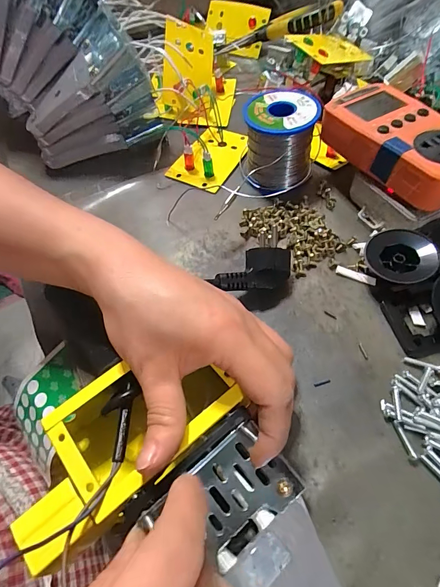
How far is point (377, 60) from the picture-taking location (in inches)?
15.65

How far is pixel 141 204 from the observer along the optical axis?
31.6 centimetres

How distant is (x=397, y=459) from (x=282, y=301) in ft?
0.404

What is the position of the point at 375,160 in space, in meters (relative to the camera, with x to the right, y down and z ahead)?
(0.122, -0.104, 0.267)

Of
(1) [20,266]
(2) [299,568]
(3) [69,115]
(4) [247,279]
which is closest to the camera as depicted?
(2) [299,568]

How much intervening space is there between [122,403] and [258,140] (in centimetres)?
23.7

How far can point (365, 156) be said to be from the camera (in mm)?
273

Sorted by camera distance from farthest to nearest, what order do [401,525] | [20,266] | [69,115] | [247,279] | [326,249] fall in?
[69,115]
[326,249]
[247,279]
[20,266]
[401,525]

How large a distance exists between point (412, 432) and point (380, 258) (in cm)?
12.1

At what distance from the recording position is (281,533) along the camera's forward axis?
6.59 inches

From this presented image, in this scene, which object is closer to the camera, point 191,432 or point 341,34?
point 191,432

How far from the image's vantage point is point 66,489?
0.166 m

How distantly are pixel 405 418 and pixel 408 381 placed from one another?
25 millimetres

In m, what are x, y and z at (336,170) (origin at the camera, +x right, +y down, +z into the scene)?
(0.115, -0.121, 0.336)

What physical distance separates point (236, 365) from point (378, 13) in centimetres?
48.8

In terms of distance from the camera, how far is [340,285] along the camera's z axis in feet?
0.872

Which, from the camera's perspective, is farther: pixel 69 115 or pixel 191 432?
pixel 69 115

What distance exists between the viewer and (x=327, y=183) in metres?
0.323

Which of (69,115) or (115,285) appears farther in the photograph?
(69,115)

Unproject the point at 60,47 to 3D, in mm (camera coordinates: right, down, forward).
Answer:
(-168, -259, 359)

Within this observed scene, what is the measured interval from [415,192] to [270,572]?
0.254 m

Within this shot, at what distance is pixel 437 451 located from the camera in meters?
0.196

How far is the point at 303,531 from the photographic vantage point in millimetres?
167
